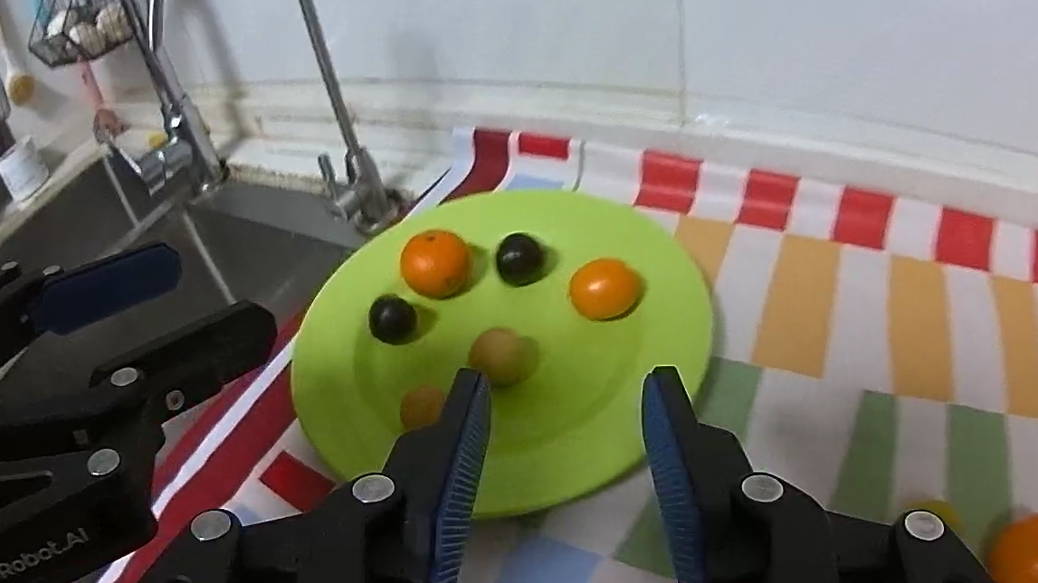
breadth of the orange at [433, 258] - 4.0 cm
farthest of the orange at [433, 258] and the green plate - the orange
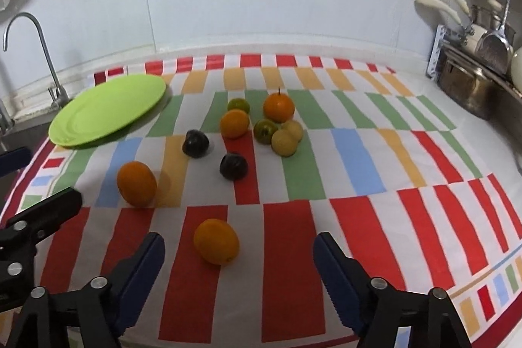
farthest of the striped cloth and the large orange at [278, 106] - the large orange
